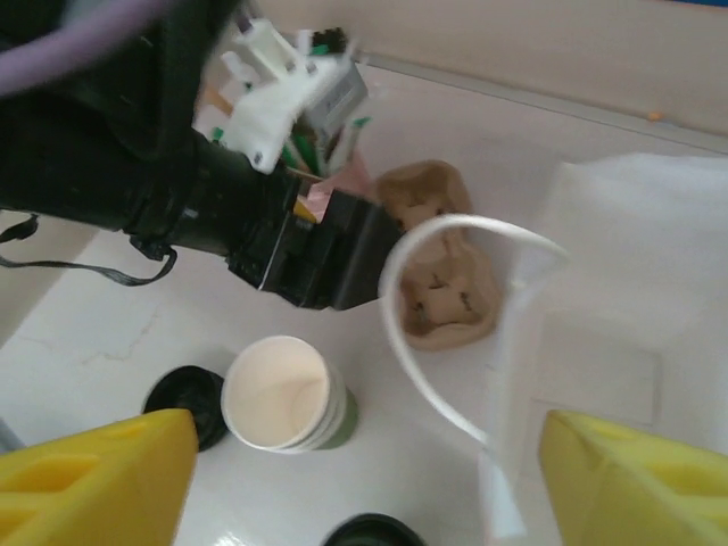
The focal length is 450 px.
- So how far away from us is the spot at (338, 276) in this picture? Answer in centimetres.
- 23.3 centimeters
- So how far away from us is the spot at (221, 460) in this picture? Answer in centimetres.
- 47.8 centimeters
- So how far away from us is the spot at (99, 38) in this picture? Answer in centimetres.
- 13.8 centimeters
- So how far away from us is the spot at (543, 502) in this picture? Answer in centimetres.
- 38.8 centimeters
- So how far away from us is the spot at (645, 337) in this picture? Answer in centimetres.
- 41.1 centimeters
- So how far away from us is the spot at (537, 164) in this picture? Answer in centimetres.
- 53.9 centimeters
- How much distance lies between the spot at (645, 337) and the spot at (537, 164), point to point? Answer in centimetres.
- 23.5 centimeters
